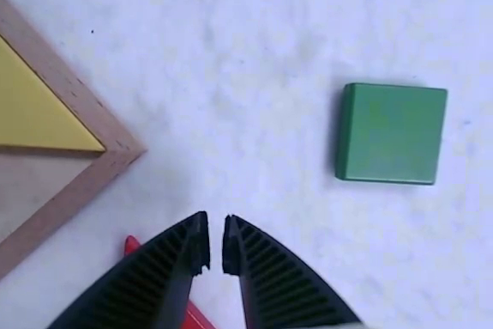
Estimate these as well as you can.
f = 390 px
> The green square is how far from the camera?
approx. 5.4 in
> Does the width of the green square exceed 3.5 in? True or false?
false
